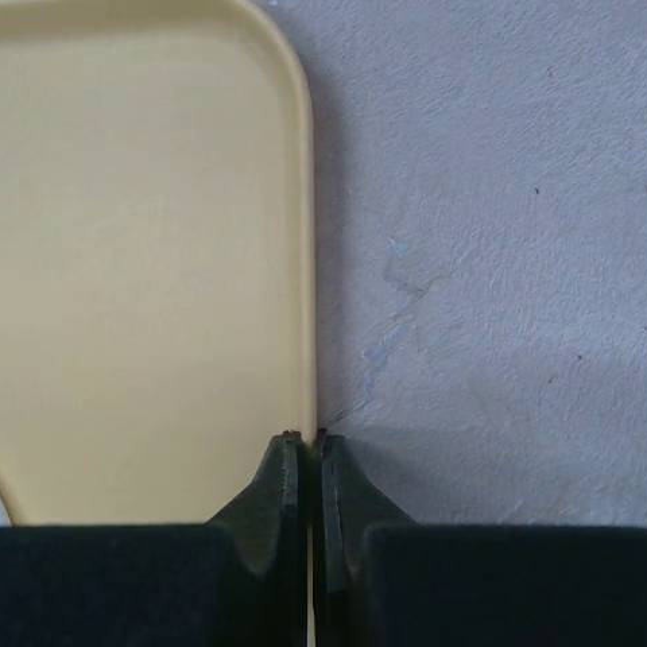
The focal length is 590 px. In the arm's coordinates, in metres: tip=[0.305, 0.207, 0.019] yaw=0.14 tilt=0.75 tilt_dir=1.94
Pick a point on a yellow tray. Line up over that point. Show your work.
Yellow tray: at (26, 228)
Spot straight below the gripper: (318, 429)
Offset right in the picture ≈ -0.081 m
Offset up in the picture ≈ 0.054 m
Picture right, in the arm's axes = (cos(yaw), sin(yaw)) = (cos(0.14), sin(0.14)) = (0.990, 0.140)
Picture up, in the arm's axes = (-sin(yaw), cos(yaw)) = (-0.140, 0.990)
Move = offset right × picture right + offset up × picture up = -0.081 × (0.990, 0.140) + 0.054 × (-0.140, 0.990) = (-0.088, 0.042) m
Goal = tip + move = (0.305, 0.207) + (-0.088, 0.042) = (0.217, 0.249) m
Distance to move = √((-0.088)² + 0.042²) = 0.098 m
Already lined up (within 0.02 m)? 0.098 ≥ 0.02, so no
